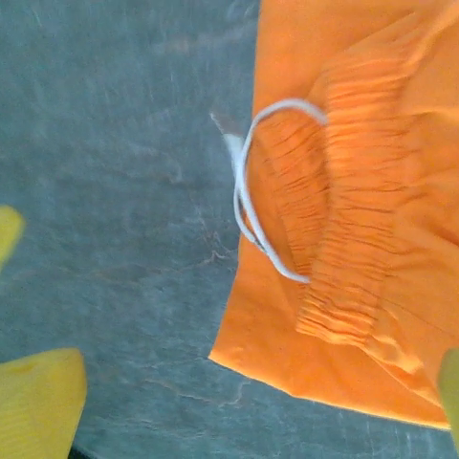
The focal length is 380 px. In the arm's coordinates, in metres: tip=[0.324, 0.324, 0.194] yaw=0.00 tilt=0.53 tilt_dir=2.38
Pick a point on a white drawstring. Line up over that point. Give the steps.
White drawstring: at (249, 210)
Where the gripper would land: (349, 271)
Offset right in the picture ≈ -0.072 m
Offset up in the picture ≈ 0.031 m
Picture right, in the arm's axes = (cos(yaw), sin(yaw)) = (cos(0.00), sin(0.00)) = (1.000, 0.000)
Picture up, in the arm's axes = (-sin(yaw), cos(yaw)) = (0.000, 1.000)
Move = offset right × picture right + offset up × picture up = -0.072 × (1.000, 0.000) + 0.031 × (0.000, 1.000) = (-0.072, 0.031) m
Target = tip + move = (0.324, 0.324) + (-0.072, 0.031) = (0.252, 0.355) m
Distance to move = √((-0.072)² + 0.031²) = 0.078 m
Lined up before the move (within 0.02 m)? 0.078 ≥ 0.02, so no
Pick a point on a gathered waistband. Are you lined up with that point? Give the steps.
Gathered waistband: at (353, 210)
Where the gripper would land: (349, 271)
Offset right in the picture ≈ 0.000 m
Offset up in the picture ≈ 0.033 m
Picture right, in the arm's axes = (cos(yaw), sin(yaw)) = (cos(0.00), sin(0.00)) = (1.000, 0.000)
Picture up, in the arm's axes = (-sin(yaw), cos(yaw)) = (0.000, 1.000)
Move = offset right × picture right + offset up × picture up = 0.000 × (1.000, 0.000) + 0.033 × (0.000, 1.000) = (0.000, 0.033) m
Target = tip + move = (0.324, 0.324) + (0.000, 0.033) = (0.324, 0.357) m
Distance to move = √(0.000² + 0.033²) = 0.033 m
Lined up (within 0.02 m)? 0.033 ≥ 0.02, so no
